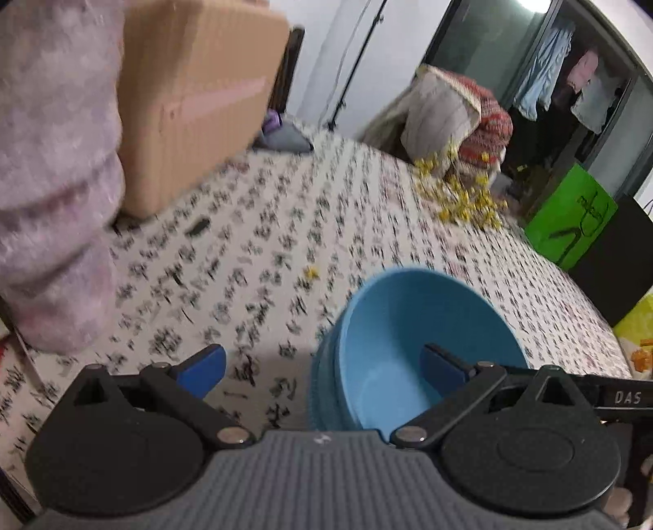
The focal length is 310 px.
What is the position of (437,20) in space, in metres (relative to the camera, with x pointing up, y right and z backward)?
(1.587, 0.717, -1.338)

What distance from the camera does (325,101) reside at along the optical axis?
1.70 m

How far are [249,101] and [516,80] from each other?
2.18m

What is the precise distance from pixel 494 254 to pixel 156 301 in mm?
603

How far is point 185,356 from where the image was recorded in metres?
0.22

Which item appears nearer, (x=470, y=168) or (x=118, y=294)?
(x=118, y=294)

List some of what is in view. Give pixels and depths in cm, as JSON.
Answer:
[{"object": "counter", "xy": [265, 253], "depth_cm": 33.4}]

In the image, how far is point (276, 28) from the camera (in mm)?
317

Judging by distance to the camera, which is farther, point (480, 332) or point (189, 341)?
point (189, 341)

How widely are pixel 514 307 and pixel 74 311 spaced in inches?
22.98

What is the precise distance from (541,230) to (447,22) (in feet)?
5.44

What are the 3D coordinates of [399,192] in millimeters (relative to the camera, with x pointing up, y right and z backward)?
(159, 152, -587)

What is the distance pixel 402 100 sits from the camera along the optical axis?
1.14m

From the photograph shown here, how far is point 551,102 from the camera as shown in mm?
2063

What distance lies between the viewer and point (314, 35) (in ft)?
4.06

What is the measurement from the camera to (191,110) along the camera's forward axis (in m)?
0.25

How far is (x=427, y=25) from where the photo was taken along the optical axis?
1.36 metres

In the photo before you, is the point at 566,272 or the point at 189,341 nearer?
the point at 189,341
